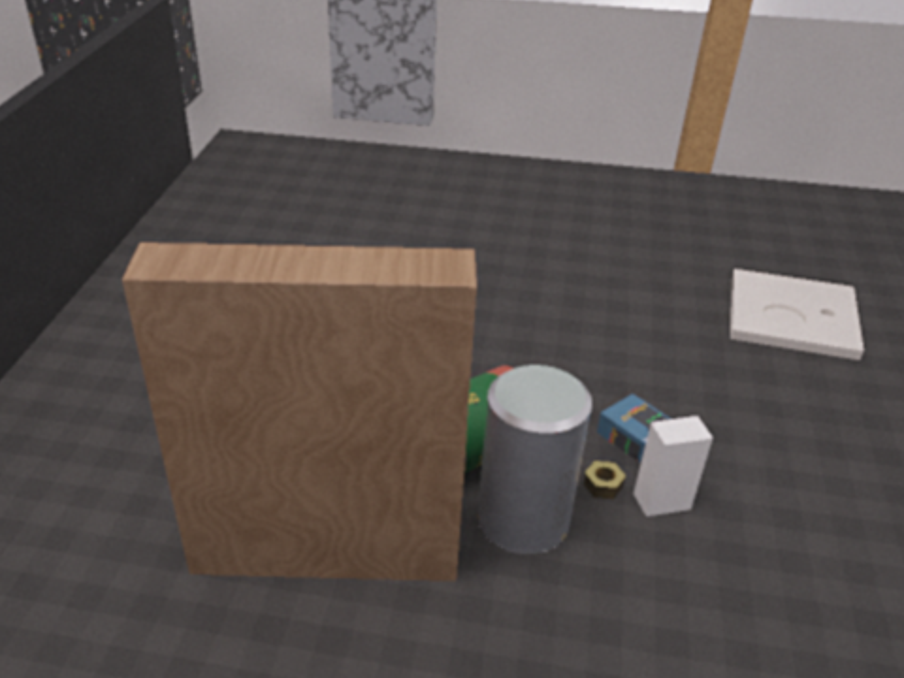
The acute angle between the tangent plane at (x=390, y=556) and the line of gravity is 0°.
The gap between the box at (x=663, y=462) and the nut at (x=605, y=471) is 1.0 cm.
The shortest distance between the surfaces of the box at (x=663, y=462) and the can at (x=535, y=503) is 5.8 cm.
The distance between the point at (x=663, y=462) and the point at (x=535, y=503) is 10.2 cm.
